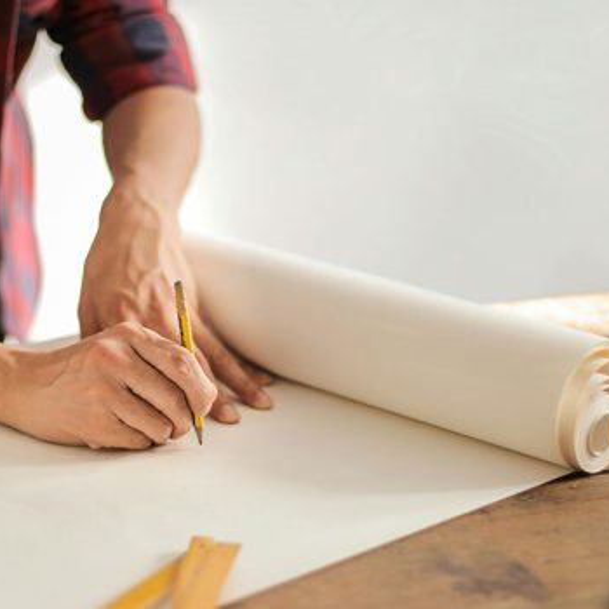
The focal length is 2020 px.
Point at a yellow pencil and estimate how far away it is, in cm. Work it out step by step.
Position in the image: (187, 343)
Edge pixels: (178, 282), (200, 444)
Size in pixels = sqrt((200 - 178)**2 + (444 - 282)**2) = 163 px
Actual size ~ 15.2 cm
Distance = focal length * actual size / size in pixels = 2020 * 15.2 / 163 = 188.4 cm
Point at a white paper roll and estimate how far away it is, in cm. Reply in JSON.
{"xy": [420, 354], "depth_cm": 187.7}
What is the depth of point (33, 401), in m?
1.836
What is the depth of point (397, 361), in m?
1.888
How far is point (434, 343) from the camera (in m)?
1.869
